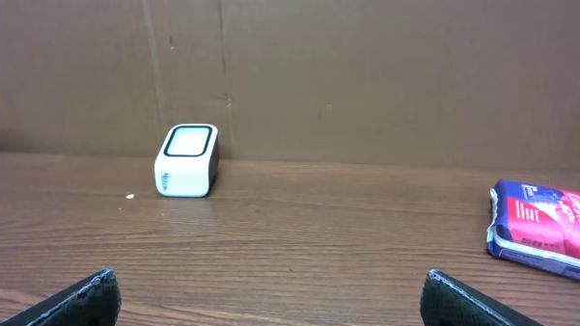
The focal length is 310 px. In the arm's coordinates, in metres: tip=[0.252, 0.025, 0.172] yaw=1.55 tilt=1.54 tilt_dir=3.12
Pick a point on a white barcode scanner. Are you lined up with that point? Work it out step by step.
White barcode scanner: pixel (188, 155)
Where the gripper would land, going straight down: below the picture
Error right in the picture ~ -0.137 m
Error up in the picture ~ 0.402 m
Picture right, in the arm's axes = (cos(yaw), sin(yaw)) = (cos(1.55), sin(1.55)) = (0.021, 1.000)
Picture up, in the arm's axes = (-sin(yaw), cos(yaw)) = (-1.000, 0.021)
Move = error right * picture right + error up * picture up = -0.137 * (0.021, 1.000) + 0.402 * (-1.000, 0.021) = (-0.405, -0.129) m
Target = tip + move = (0.252, 0.025) + (-0.405, -0.129) = (-0.153, -0.104) m
Length of the move = sqrt((-0.405)**2 + (-0.129)**2) = 0.425 m
Lined up (within 0.02 m)? 0.425 >= 0.02, so no
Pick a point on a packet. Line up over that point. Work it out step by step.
Packet: pixel (534, 230)
Where the gripper would land, going straight down: below the picture
Error right in the picture ~ 0.283 m
Error up in the picture ~ 0.208 m
Picture right, in the arm's axes = (cos(yaw), sin(yaw)) = (cos(1.55), sin(1.55)) = (0.021, 1.000)
Picture up, in the arm's axes = (-sin(yaw), cos(yaw)) = (-1.000, 0.021)
Move = error right * picture right + error up * picture up = 0.283 * (0.021, 1.000) + 0.208 * (-1.000, 0.021) = (-0.202, 0.287) m
Target = tip + move = (0.252, 0.025) + (-0.202, 0.287) = (0.050, 0.312) m
Length of the move = sqrt((-0.202)**2 + 0.287**2) = 0.351 m
Lined up already (within 0.02 m)? 0.351 >= 0.02, so no
